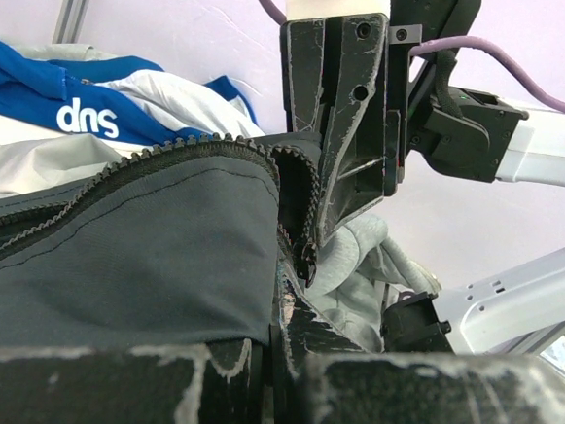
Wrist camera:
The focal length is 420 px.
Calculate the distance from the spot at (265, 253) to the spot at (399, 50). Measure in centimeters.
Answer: 18.0
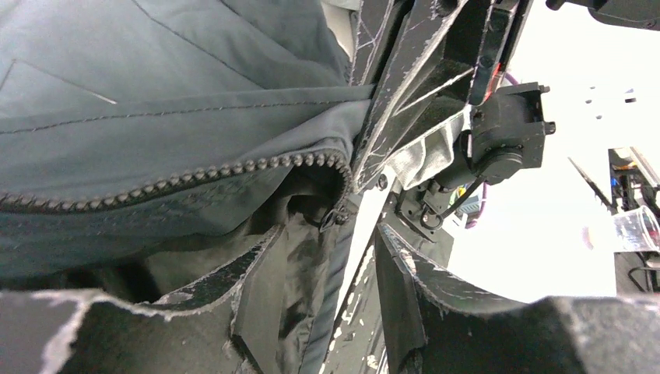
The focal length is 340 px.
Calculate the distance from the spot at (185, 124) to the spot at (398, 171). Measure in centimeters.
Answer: 27.5
